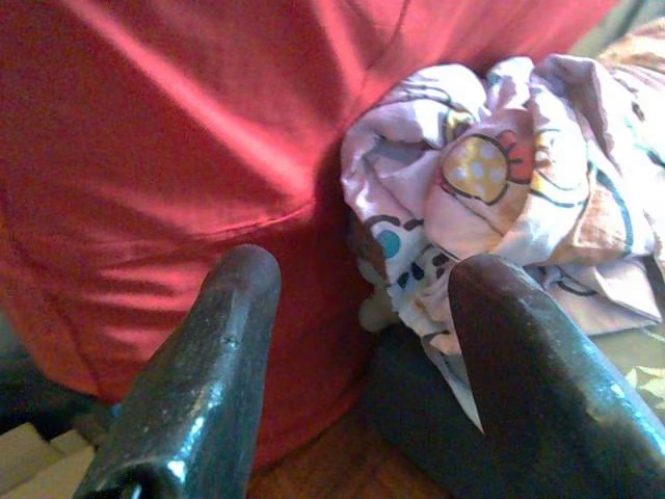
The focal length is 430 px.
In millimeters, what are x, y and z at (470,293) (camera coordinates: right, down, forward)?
(30, 10, 91)

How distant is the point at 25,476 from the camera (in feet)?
1.444

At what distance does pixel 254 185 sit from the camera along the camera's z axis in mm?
311

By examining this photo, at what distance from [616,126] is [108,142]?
39.7 centimetres

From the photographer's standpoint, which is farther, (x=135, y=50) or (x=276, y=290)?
(x=135, y=50)

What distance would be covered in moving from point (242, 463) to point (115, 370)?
353mm

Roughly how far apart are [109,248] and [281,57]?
16.6 centimetres

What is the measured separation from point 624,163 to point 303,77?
28.6 cm

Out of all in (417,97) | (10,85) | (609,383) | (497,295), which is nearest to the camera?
(609,383)

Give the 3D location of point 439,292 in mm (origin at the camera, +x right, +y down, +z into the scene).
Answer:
(98, 39, 383)

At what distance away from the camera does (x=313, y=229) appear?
0.417 meters

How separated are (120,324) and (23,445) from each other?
0.234 m

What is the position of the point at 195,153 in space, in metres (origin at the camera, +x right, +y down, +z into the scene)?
(-0.083, -0.059, 0.253)

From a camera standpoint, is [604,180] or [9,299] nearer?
[9,299]

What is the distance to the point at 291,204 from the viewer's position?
14.34 inches

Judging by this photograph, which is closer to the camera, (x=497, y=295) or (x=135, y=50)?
(x=497, y=295)

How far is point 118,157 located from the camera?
22.7cm

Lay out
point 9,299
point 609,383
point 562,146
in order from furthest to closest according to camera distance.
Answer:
1. point 562,146
2. point 9,299
3. point 609,383

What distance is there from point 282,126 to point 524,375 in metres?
0.269

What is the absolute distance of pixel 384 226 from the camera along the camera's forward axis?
1.229 ft

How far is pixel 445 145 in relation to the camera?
406mm

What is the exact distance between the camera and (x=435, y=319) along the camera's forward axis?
1.295 feet

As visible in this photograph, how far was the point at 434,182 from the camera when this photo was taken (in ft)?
1.218
